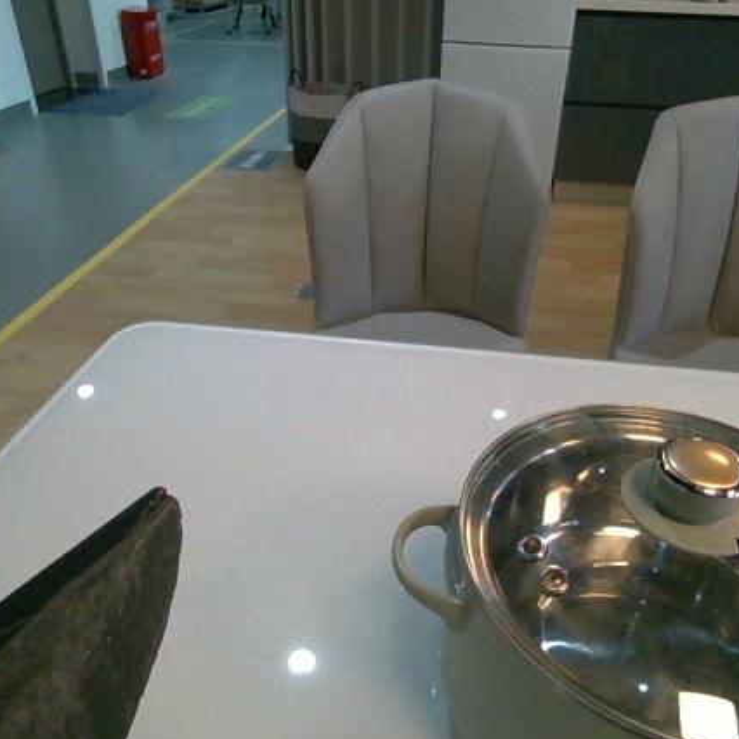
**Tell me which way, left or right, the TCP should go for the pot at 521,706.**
I'd say right.

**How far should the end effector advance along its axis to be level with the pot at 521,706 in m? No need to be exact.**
0.13 meters ahead.

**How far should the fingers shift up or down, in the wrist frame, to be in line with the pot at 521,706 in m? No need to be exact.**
That's 0.23 meters down, gripper frame.

